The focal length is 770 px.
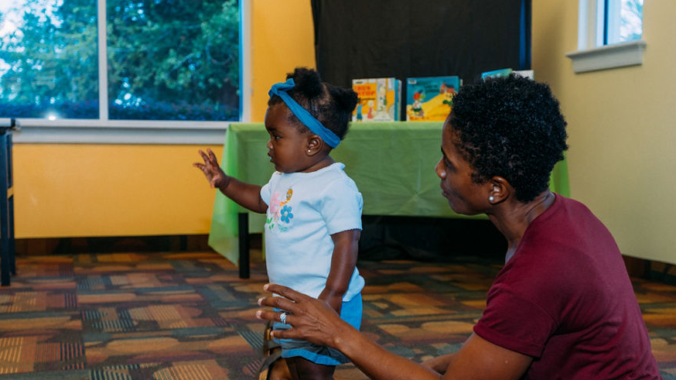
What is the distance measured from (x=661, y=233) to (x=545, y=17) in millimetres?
1476

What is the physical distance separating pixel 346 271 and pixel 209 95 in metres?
3.46

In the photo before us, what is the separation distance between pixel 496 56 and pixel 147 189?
2.17 meters

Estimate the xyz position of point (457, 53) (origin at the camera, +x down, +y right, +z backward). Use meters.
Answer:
(-0.74, 0.65, -4.12)

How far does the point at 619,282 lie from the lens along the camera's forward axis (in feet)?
3.22

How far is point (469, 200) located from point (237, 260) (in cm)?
236

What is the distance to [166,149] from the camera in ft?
15.2

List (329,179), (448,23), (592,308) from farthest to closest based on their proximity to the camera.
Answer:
(448,23), (329,179), (592,308)

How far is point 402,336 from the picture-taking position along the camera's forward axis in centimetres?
246

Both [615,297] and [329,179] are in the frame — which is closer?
[615,297]

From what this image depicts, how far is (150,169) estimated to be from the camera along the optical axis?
4.61 metres

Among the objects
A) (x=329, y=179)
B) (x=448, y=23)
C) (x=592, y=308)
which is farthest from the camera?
(x=448, y=23)

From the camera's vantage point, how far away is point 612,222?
149 inches

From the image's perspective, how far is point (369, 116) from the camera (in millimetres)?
3648

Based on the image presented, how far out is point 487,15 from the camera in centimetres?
402

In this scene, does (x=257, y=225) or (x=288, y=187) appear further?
(x=257, y=225)

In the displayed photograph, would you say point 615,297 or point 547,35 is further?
point 547,35

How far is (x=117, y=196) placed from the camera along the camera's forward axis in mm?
4569

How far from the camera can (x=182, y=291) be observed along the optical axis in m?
3.33

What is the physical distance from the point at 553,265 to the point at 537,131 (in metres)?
0.18

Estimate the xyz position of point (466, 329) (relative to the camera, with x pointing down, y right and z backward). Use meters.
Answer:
(0.47, 0.44, -2.57)

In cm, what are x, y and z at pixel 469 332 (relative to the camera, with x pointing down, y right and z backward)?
(47, 44, -253)

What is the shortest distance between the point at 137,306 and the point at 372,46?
203cm
